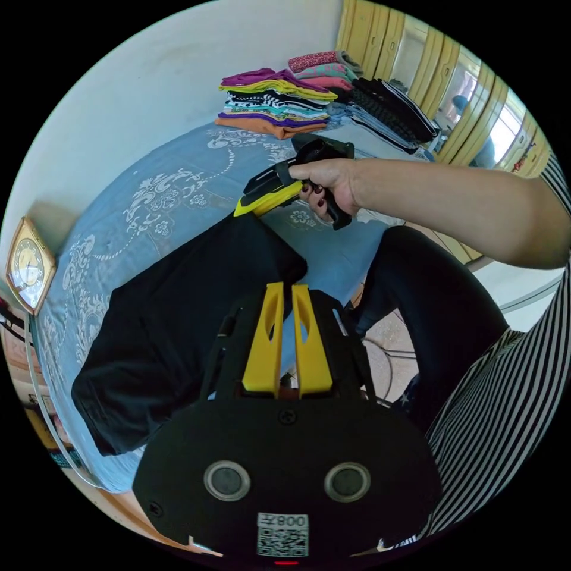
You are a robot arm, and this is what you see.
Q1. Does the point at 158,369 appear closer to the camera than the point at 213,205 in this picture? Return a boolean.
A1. true

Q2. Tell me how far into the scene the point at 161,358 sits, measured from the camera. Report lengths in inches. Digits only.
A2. 16.8

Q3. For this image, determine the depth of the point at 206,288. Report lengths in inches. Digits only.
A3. 20.1

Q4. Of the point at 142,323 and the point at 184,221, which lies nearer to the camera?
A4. point at 142,323

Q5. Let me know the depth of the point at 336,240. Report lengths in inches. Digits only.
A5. 24.0

